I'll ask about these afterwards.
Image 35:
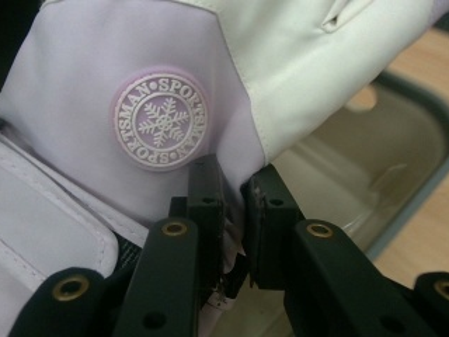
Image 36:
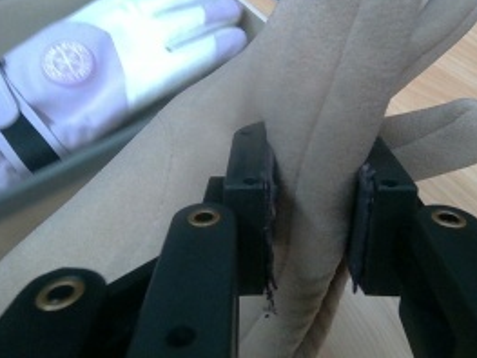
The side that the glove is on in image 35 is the left.
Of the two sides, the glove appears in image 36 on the right.
